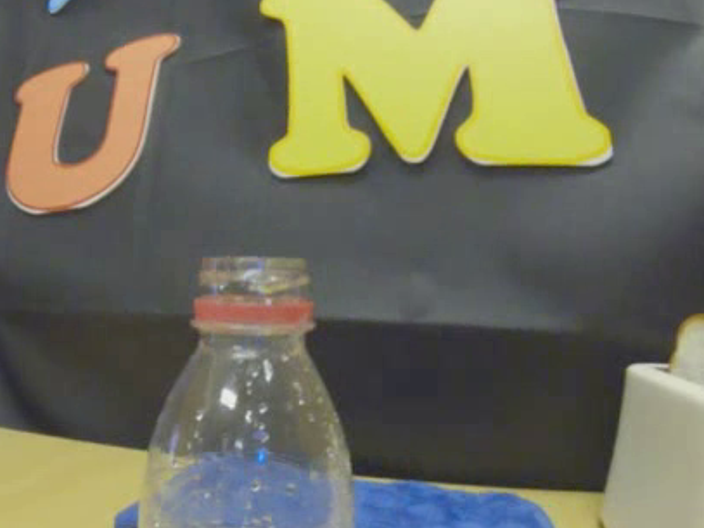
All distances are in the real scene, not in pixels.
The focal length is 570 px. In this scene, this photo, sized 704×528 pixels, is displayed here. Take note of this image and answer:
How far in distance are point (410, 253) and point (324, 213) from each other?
0.11m

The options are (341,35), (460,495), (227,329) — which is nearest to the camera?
(227,329)

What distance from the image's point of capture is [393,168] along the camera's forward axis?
57.6 centimetres

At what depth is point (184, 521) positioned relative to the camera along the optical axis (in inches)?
4.55

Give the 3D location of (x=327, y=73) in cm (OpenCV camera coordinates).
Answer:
(-1.8, -25.7, 62.2)

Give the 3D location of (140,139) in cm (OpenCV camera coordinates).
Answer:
(-27.7, -20.8, 71.4)

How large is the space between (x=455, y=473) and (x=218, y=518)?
1.561ft

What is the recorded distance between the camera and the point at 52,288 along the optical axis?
728 millimetres

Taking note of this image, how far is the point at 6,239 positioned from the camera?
78.4 centimetres

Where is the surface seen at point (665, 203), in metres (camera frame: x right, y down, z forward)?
(0.300, -0.084, 0.471)

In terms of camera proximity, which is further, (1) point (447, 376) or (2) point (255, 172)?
(2) point (255, 172)

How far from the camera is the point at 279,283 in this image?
0.14 m

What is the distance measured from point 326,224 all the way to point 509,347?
23.6 cm

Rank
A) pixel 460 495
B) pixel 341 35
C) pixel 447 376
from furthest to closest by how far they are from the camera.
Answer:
pixel 341 35
pixel 447 376
pixel 460 495

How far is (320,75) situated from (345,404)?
1.399 feet

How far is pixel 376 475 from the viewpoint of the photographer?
1.827ft

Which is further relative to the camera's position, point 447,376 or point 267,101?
point 267,101

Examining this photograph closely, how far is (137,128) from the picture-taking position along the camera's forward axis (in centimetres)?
72.0

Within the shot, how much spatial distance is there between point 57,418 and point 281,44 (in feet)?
2.23

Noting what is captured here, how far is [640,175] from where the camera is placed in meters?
0.48

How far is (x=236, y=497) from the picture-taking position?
116mm

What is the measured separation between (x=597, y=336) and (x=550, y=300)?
0.06 meters

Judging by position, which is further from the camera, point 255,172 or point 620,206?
point 255,172
